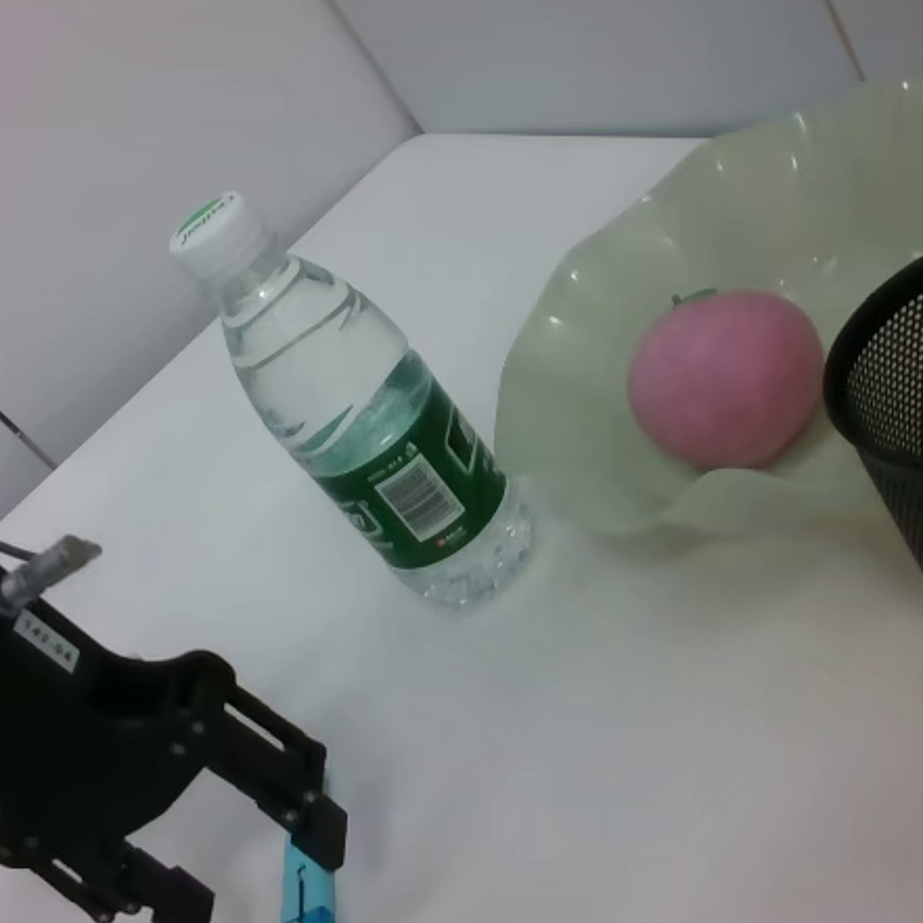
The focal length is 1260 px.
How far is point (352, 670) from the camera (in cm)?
50.6
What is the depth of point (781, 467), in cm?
44.4
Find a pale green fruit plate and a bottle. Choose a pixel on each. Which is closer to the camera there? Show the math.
Pale green fruit plate: pixel (806, 206), depth ≈ 50.2 cm
Bottle: pixel (335, 381), depth ≈ 43.7 cm
Compare the depths: 43.7 < 50.2
Closer to the camera: bottle
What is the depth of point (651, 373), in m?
0.444
